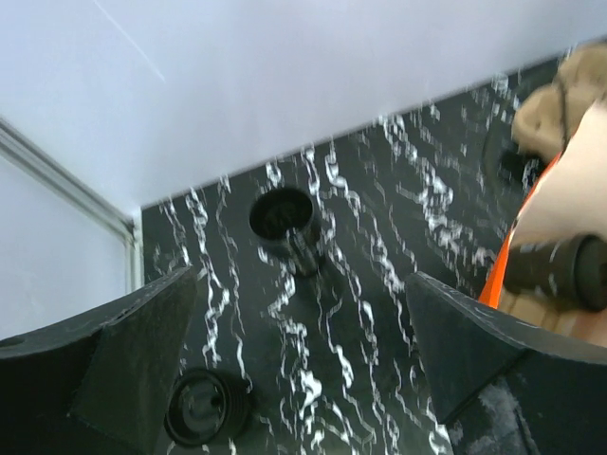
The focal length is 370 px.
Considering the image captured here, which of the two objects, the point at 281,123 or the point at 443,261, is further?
the point at 281,123

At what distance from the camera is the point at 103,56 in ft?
1.542

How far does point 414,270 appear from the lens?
54.5 centimetres

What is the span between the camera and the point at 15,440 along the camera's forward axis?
6.1 centimetres

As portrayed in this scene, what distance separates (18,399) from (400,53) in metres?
0.649

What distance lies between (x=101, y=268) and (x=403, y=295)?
50.5 cm

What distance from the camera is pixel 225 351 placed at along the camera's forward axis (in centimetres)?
55.0

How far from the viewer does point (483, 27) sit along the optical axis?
1.936 feet

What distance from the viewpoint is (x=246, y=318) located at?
1.861 ft

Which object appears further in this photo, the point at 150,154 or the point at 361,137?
the point at 361,137

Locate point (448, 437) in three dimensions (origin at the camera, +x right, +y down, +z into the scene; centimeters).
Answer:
(4.1, 5.9, 10.5)

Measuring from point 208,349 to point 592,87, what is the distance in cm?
74.5

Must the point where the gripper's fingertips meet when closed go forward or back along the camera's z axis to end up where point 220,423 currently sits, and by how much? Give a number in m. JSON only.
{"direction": "forward", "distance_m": 0.278}

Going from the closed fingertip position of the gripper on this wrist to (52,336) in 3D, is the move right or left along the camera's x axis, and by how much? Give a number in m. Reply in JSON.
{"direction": "left", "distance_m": 0.050}

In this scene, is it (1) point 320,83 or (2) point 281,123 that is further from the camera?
(2) point 281,123

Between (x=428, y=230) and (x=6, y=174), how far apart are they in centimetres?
60.9

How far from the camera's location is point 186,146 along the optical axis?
0.629 metres

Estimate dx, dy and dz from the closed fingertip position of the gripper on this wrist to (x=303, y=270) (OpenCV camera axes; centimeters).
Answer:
(-0.1, 4.1, 41.1)

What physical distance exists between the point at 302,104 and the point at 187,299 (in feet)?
1.776

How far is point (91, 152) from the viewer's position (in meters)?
0.585

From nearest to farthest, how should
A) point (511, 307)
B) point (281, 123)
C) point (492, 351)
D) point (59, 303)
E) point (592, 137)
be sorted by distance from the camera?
point (492, 351), point (592, 137), point (511, 307), point (59, 303), point (281, 123)

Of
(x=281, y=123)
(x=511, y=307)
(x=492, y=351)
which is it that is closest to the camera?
(x=492, y=351)

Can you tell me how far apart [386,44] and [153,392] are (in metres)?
0.596

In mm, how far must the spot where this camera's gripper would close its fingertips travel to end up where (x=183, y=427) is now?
393

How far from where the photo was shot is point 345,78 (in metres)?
0.602

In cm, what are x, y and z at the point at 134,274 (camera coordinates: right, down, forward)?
(-30.9, 7.9, 66.6)

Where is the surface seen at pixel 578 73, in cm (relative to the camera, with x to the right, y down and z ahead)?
(44.5, -25.7, 59.6)
